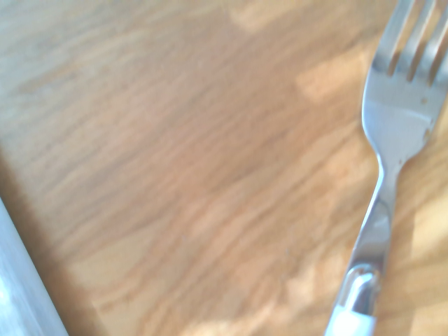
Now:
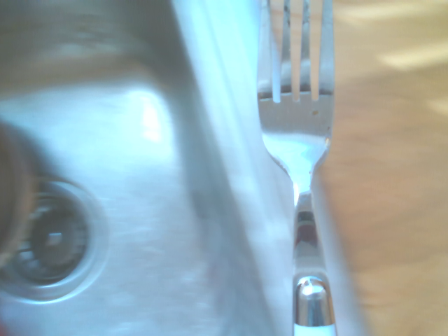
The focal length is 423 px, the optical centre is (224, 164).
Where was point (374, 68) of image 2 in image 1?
out of view
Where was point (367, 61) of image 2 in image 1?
out of view
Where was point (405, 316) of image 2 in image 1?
[206, 286]
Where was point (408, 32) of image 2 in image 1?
out of view
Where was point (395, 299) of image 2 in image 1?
[187, 267]
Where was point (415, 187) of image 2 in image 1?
[182, 101]
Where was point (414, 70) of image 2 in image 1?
out of view
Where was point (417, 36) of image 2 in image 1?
out of view
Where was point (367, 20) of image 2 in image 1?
out of view
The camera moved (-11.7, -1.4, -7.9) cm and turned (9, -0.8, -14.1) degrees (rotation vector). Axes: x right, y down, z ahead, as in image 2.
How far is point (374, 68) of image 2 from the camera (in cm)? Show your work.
In image 1: out of view, so can't triangulate
Depth by eye ≈ 24.7 cm
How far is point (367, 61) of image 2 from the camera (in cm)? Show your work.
In image 1: out of view, so can't triangulate
Depth by eye ≈ 24.7 cm
